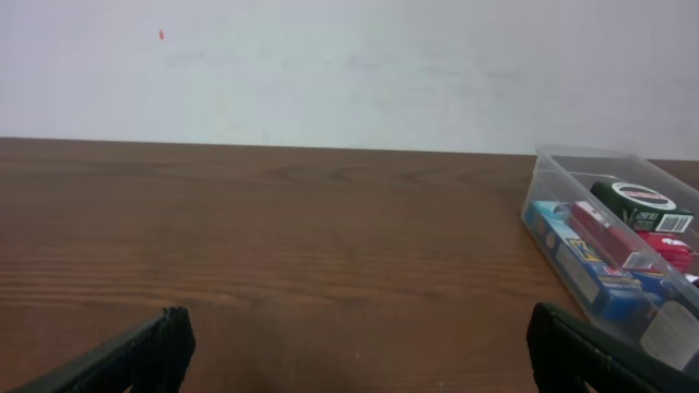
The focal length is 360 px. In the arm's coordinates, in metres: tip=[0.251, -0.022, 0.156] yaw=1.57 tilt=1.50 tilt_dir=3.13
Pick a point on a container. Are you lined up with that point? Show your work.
Container: pixel (637, 296)
Spot straight below the gripper: below the image
Gap right in the image ≈ 0.264 m
Gap up in the image ≈ 0.155 m
Image right, in the arm's axes = (cos(yaw), sin(yaw)) = (cos(1.57), sin(1.57)) = (0.001, 1.000)
Image up, in the arm's axes = (-sin(yaw), cos(yaw)) = (-1.000, 0.001)
Move = gap right × image right + gap up × image up = 0.264 × (0.001, 1.000) + 0.155 × (-1.000, 0.001) = (-0.155, 0.264) m
New position = tip + move = (0.251, -0.022) + (-0.155, 0.264) = (0.096, 0.242) m
Distance to move = √((-0.155)² + 0.264²) = 0.306 m
Lined up (within 0.02 m)? 0.306 ≥ 0.02, so no
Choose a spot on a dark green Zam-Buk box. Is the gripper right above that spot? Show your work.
Dark green Zam-Buk box: pixel (649, 212)
Spot straight below the gripper: below the image
Gap right in the image ≈ 0.292 m
Gap up in the image ≈ 0.216 m
Image right, in the arm's axes = (cos(yaw), sin(yaw)) = (cos(1.57), sin(1.57)) = (0.001, 1.000)
Image up, in the arm's axes = (-sin(yaw), cos(yaw)) = (-1.000, 0.001)
Move = gap right × image right + gap up × image up = 0.292 × (0.001, 1.000) + 0.216 × (-1.000, 0.001) = (-0.216, 0.292) m
New position = tip + move = (0.251, -0.022) + (-0.216, 0.292) = (0.035, 0.270) m
Distance to move = √((-0.216)² + 0.292²) = 0.363 m
Lined up (within 0.02 m)? 0.363 ≥ 0.02, so no
